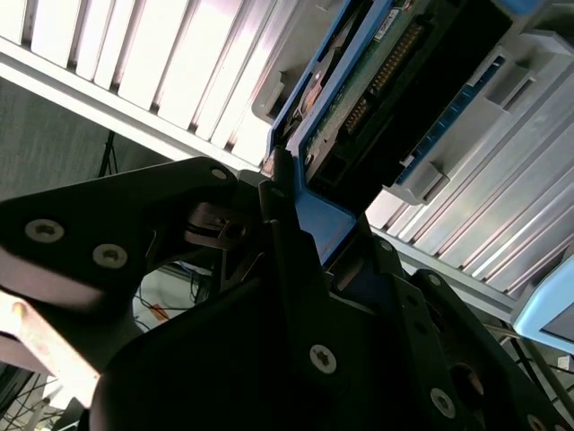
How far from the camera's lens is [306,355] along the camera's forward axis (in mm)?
64

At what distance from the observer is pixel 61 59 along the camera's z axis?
319 millimetres

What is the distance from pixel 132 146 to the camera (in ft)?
3.971

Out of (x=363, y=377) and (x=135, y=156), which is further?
(x=135, y=156)

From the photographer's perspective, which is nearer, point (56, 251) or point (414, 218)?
point (56, 251)

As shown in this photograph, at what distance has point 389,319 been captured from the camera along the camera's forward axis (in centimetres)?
8.9

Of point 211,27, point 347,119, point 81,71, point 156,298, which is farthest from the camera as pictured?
point 156,298

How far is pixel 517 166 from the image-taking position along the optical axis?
1.205ft

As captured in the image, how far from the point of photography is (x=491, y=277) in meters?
0.444

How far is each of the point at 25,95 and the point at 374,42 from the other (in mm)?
1369

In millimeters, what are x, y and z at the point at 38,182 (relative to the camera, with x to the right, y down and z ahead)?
(-919, -114, 1303)

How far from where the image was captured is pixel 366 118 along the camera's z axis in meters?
0.118

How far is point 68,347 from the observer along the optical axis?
62 millimetres

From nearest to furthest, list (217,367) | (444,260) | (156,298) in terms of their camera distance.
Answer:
(217,367)
(444,260)
(156,298)

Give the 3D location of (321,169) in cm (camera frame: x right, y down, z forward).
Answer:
(1.3, -1.6, 12.7)

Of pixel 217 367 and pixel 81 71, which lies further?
pixel 81 71

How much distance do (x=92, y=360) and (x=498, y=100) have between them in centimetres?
35.6

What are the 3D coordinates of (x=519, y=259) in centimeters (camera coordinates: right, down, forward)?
(28.6, 5.7, 43.0)

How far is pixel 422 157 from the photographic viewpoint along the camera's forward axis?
13.04 inches

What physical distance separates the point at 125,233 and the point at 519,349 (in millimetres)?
1845

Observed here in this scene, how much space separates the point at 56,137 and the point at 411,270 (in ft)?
4.134

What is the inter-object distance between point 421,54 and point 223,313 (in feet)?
0.304

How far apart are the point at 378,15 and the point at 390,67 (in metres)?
0.035
